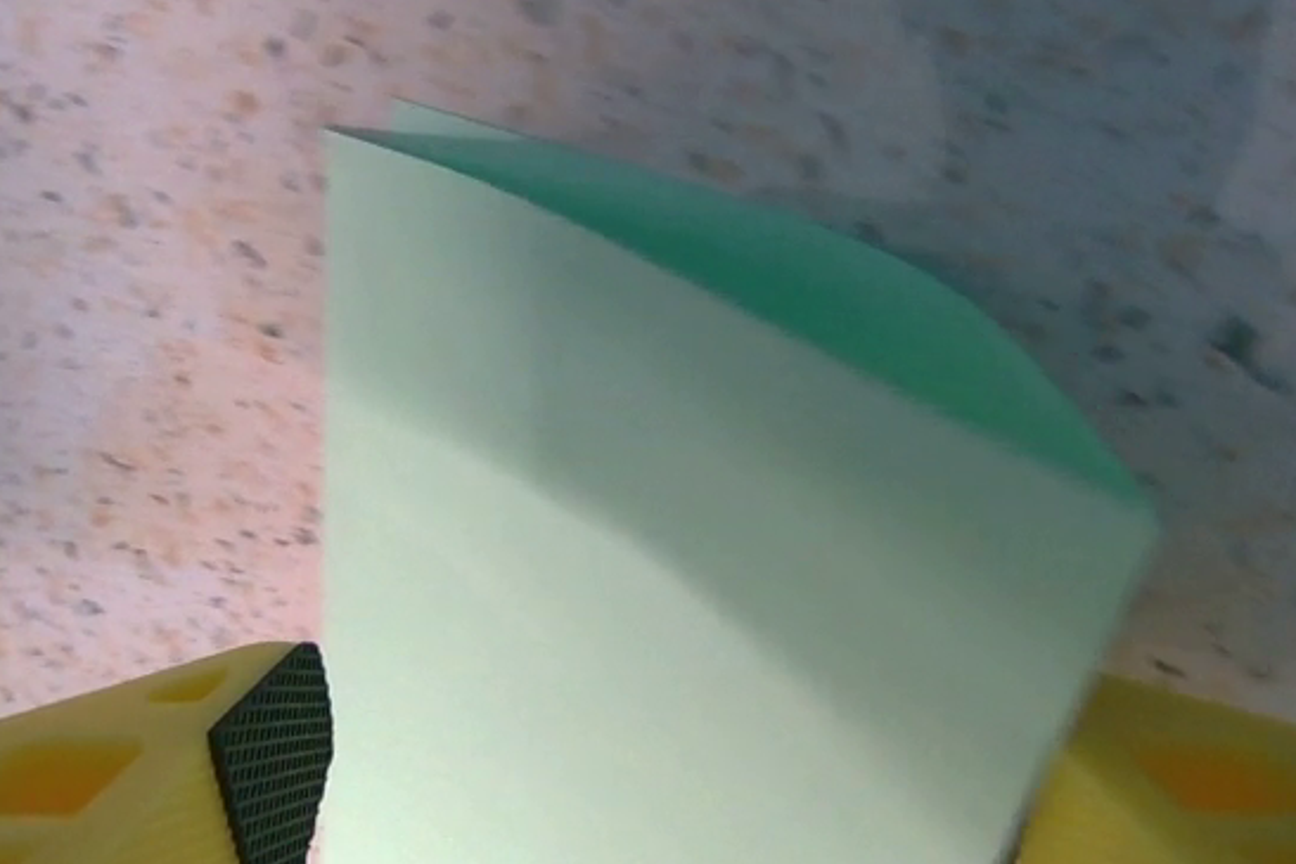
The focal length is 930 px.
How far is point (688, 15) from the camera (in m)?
0.089
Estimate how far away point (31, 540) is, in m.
0.165
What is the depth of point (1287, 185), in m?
0.075
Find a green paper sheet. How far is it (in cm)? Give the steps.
Position in the image: (733, 564)
Edges: (328, 503), (1147, 509)
Size in pixels = √((1147 - 328)² + (509 - 503)²) = 819 px
Actual size ≈ 10.1 cm
Distance from the camera = focal length × actual size / size in pixels = 930 × 10.1 / 819 = 11.5 cm
